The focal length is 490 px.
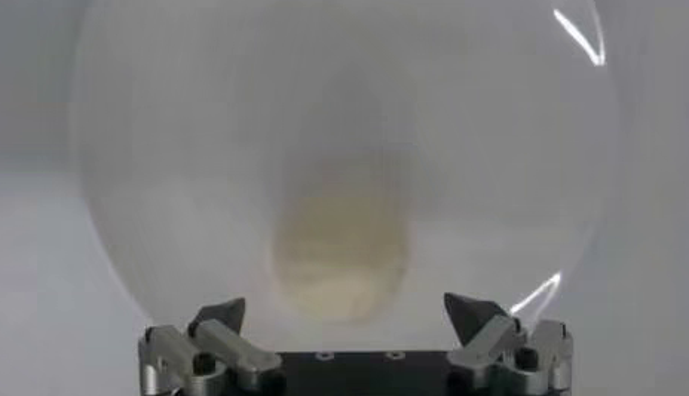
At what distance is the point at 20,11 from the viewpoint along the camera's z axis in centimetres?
23.8

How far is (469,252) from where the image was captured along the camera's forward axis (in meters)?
0.320

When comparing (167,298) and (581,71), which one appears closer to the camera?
(167,298)

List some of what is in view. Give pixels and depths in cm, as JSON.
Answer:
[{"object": "baozi", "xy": [342, 257], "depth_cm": 29.7}]

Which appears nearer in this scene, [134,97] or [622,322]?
[134,97]

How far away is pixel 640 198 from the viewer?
361 millimetres

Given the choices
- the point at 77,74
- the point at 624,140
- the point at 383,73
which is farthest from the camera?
the point at 624,140

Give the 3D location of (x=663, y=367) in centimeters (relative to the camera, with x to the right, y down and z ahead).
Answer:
(25.1, 13.3, 39.3)

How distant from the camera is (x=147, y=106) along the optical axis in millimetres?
254

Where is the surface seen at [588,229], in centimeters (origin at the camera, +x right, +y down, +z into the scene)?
(16.4, 2.1, 33.5)

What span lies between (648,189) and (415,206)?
185mm

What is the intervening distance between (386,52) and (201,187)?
0.436ft

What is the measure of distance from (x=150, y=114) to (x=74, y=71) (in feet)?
0.144

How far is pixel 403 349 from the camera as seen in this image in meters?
0.313

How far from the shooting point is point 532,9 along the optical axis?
29.8 centimetres

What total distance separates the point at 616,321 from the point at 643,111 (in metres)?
0.155

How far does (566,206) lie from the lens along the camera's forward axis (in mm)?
329

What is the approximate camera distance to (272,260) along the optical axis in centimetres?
28.5
